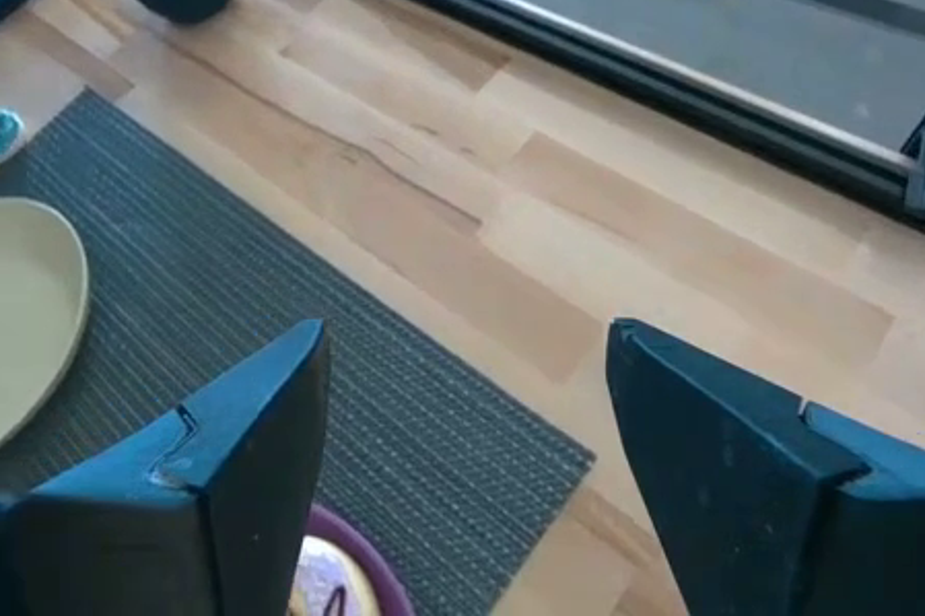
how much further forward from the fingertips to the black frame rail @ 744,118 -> 0.305 m
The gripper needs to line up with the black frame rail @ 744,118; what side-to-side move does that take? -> Right 0.183 m
